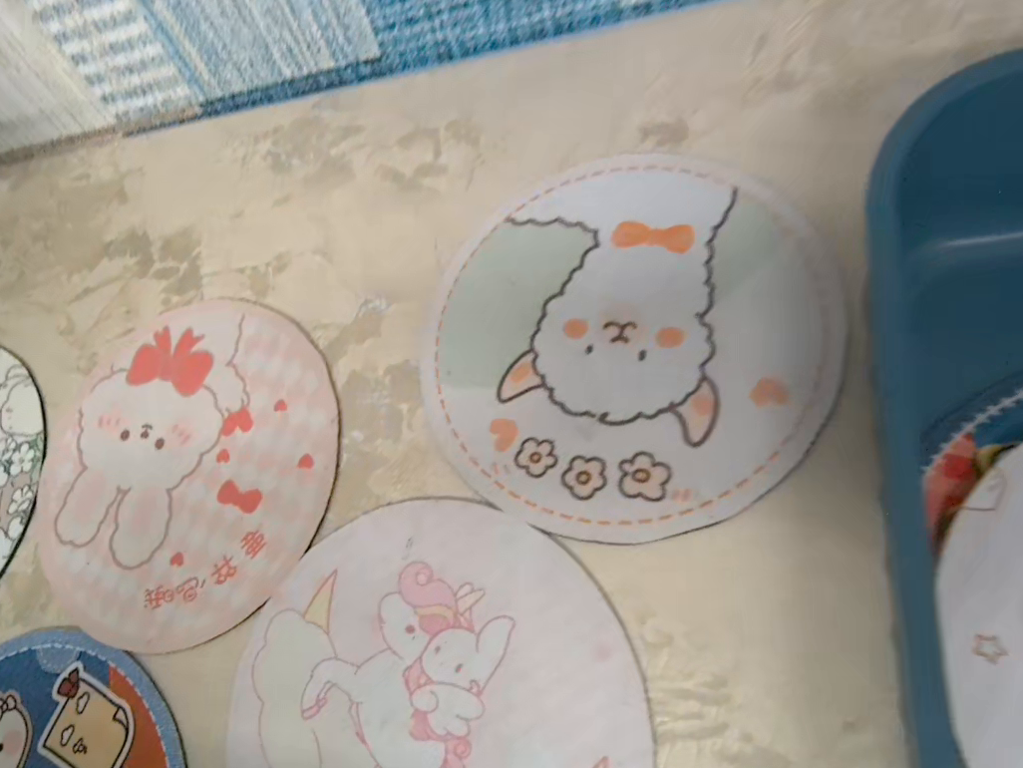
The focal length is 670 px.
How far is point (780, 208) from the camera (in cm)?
29.6
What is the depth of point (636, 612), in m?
0.27
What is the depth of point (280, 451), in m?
0.33
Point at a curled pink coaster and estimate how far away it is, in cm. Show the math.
Pixel: (190, 453)
Endpoints: (71, 614), (304, 336)
Size in pixels = √((304 − 71)² + (614 − 336)²) = 363 px
Physical size ≈ 17.7 cm
Distance = focal length × physical size / size in pixels = 670 × 17.7 / 363 = 32.7 cm
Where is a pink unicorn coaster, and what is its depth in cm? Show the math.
Pixel: (437, 731)
Endpoints: (228, 757), (652, 757)
Size in pixels = 652 − 228 = 424 px
Physical size ≈ 17.8 cm
Distance = focal length × physical size / size in pixels = 670 × 17.8 / 424 = 28.1 cm
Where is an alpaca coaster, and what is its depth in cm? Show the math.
Pixel: (636, 332)
Endpoints: (448, 277), (824, 421)
Size in pixels = √((824 − 448)² + (421 − 277)²) = 403 px
Physical size ≈ 17.8 cm
Distance = focal length × physical size / size in pixels = 670 × 17.8 / 403 = 29.6 cm
